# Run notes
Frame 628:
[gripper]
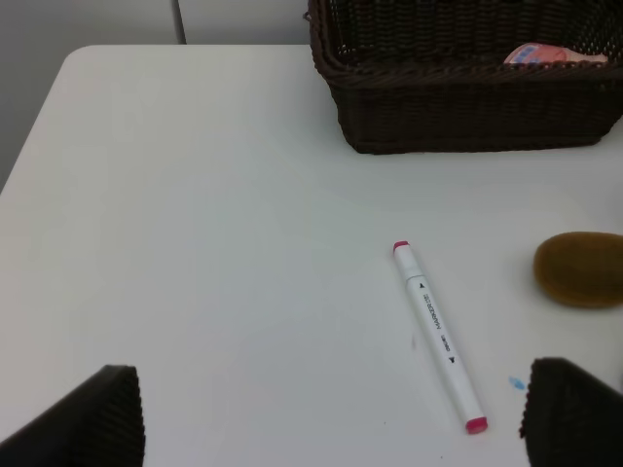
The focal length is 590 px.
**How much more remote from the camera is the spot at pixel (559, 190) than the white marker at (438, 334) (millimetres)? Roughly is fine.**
Approx. 116 millimeters

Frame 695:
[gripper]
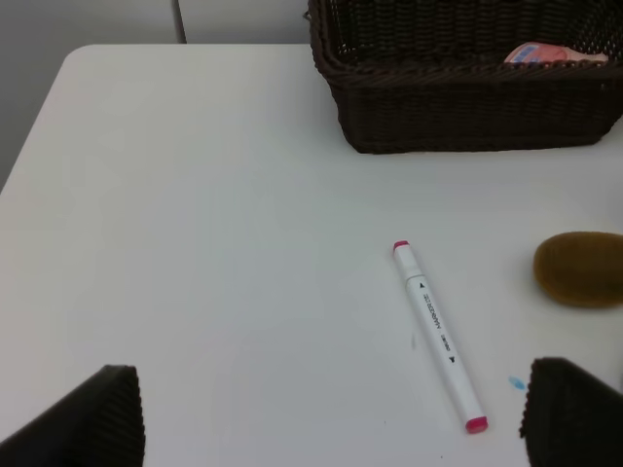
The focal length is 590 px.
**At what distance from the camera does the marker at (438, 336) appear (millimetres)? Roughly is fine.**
Approx. 404 millimeters

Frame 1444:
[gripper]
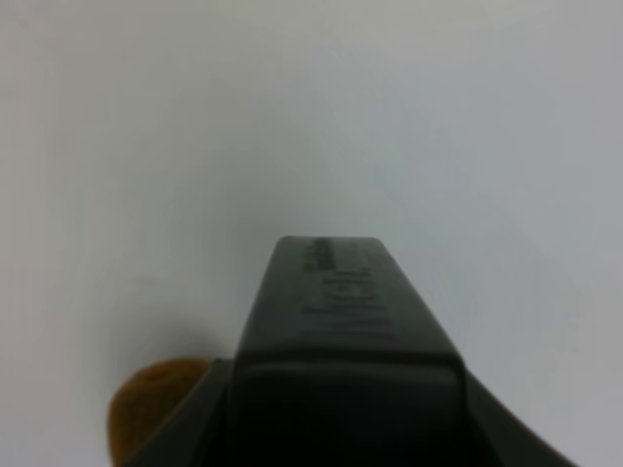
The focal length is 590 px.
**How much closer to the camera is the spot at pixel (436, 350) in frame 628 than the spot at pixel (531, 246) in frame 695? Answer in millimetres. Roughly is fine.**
76 millimeters

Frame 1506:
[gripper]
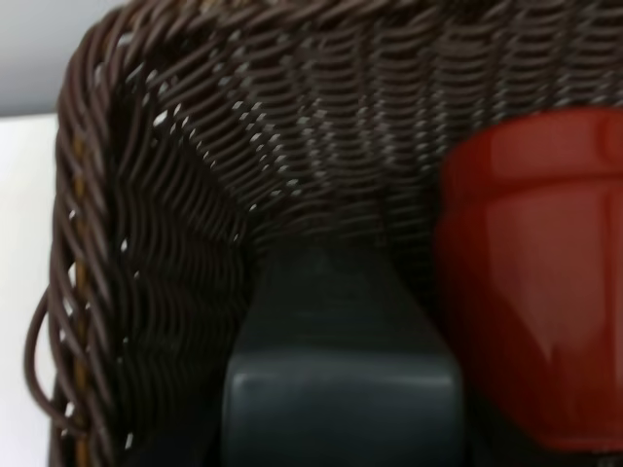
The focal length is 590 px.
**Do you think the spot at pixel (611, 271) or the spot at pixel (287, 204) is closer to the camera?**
The spot at pixel (611, 271)

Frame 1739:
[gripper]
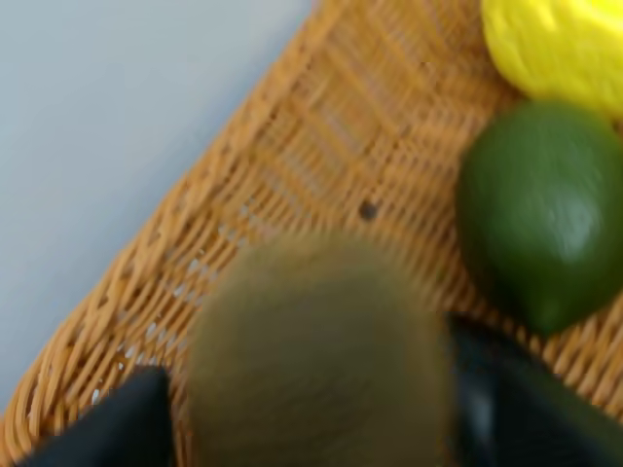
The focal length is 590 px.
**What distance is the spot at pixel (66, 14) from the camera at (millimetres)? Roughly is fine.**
Approx. 182 millimeters

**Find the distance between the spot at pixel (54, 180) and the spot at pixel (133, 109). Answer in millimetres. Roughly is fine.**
Approx. 38 millimeters

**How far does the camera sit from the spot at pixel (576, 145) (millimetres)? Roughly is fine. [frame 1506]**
Approx. 155 millimeters

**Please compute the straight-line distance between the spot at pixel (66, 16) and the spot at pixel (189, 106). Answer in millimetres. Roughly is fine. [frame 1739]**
Approx. 62 millimeters

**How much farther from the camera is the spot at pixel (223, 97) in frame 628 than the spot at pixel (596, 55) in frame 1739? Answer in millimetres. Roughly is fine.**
430 millimeters

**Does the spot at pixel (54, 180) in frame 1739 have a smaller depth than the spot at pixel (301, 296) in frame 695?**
Yes

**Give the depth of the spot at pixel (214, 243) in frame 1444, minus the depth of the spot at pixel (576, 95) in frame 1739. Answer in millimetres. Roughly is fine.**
38 millimeters

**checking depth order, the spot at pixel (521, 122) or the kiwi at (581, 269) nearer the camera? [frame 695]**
The kiwi at (581, 269)

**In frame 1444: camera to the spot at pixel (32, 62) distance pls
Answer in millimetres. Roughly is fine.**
Approx. 227 millimeters

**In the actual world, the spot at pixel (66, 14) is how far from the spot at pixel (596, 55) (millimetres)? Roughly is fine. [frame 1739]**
Approx. 164 millimeters

